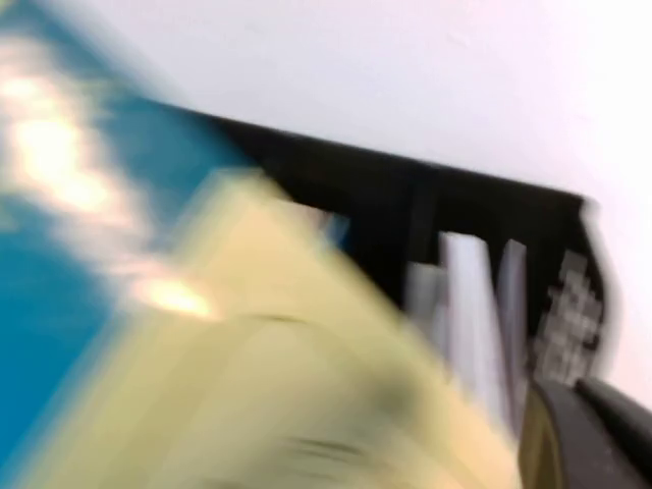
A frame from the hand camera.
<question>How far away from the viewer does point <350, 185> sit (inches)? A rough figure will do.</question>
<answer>It's 14 in away.</answer>
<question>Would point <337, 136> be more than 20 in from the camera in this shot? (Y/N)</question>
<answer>N</answer>
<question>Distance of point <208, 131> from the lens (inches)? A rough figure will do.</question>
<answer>Point <208, 131> sits about 15 in away.</answer>
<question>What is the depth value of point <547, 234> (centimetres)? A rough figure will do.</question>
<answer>About 34 cm from the camera.</answer>
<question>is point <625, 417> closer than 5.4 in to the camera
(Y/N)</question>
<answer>Y</answer>
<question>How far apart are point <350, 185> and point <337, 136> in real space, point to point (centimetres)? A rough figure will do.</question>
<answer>I get 4 cm.</answer>
